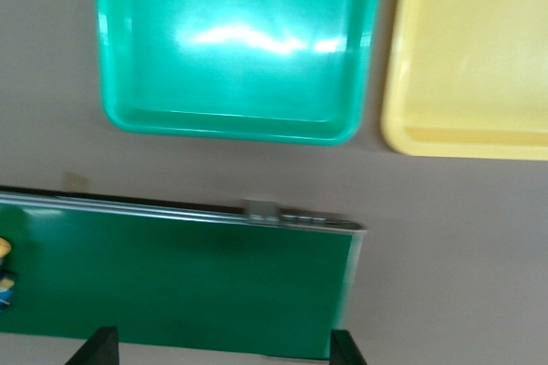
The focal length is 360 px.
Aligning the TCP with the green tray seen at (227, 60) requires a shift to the left.
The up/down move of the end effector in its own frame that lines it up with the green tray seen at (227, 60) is 18.2 centimetres up.
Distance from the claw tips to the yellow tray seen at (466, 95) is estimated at 35.3 centimetres.
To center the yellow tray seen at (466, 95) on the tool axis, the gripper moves 23.3 centimetres right and 14.9 centimetres up.
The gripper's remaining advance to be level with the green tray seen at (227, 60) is 21.7 centimetres.
